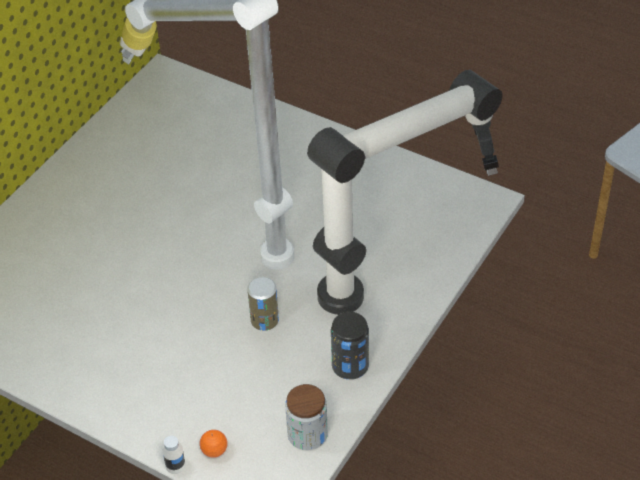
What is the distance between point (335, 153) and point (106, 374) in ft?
2.471

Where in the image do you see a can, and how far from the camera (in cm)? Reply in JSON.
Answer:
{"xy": [263, 303], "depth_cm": 303.1}

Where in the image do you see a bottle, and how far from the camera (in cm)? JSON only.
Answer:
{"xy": [173, 455], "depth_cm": 280.6}

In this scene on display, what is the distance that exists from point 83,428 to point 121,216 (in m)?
0.639

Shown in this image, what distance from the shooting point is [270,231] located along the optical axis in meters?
3.159

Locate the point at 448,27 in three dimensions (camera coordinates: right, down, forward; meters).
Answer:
(0.497, -0.822, 5.188)

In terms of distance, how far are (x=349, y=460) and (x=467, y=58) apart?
1838mm

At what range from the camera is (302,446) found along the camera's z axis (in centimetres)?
287.0

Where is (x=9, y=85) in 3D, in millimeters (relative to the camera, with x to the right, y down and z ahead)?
(-753, -375, 3253)

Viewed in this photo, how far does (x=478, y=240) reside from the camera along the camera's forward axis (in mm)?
3283

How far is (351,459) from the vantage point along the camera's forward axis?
387.4 centimetres

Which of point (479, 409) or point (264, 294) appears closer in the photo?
point (264, 294)

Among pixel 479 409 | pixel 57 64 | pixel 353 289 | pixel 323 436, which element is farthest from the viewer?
pixel 479 409

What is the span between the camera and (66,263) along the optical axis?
326.7cm

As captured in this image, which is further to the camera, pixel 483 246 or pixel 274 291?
pixel 483 246

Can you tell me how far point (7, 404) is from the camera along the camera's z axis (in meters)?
3.789

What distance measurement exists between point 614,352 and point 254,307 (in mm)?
1504

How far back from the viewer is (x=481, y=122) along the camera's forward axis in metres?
3.102

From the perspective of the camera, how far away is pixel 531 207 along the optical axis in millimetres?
4531
